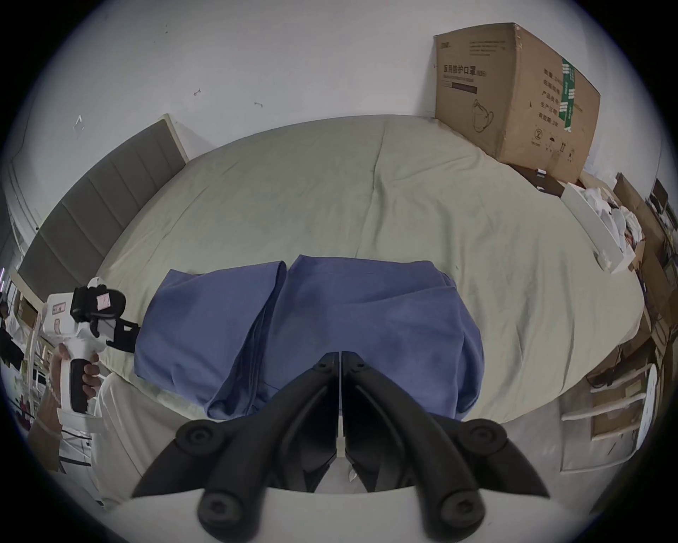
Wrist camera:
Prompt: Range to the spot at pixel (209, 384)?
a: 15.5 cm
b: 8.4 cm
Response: a

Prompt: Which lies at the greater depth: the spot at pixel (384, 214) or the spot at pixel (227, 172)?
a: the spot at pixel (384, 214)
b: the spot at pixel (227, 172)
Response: b

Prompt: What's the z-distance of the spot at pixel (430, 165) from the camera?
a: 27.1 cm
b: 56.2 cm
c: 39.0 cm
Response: c

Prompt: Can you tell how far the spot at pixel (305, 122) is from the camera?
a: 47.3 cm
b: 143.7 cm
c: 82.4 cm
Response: c

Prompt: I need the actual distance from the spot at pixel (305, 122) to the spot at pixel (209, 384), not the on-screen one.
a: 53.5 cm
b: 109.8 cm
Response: b

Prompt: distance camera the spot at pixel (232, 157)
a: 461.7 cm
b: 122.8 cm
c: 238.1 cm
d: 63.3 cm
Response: d

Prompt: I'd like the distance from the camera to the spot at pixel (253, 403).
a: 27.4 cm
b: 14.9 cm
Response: b

